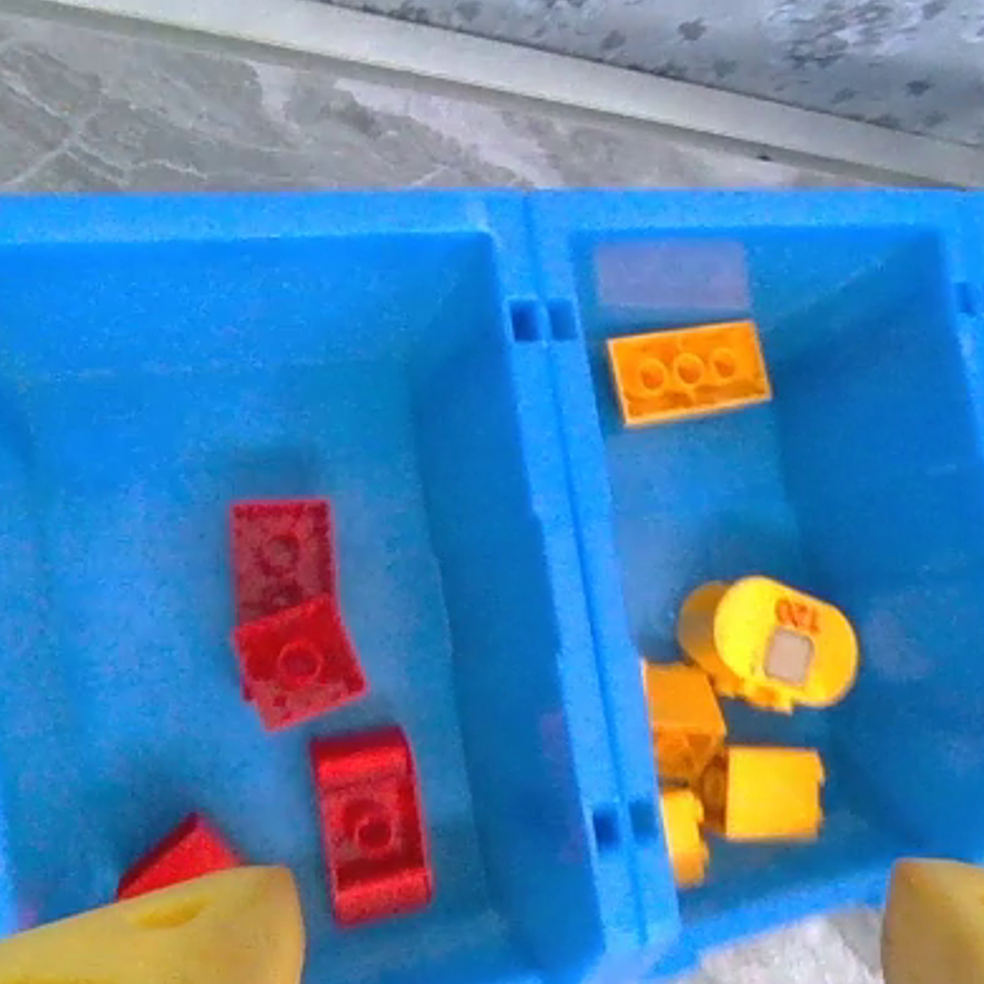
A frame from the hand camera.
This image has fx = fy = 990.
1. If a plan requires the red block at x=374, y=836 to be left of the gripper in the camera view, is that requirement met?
Yes
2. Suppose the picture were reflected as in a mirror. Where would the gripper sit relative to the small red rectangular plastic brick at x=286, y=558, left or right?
Left
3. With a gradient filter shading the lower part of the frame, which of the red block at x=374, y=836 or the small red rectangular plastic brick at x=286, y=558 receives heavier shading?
The red block
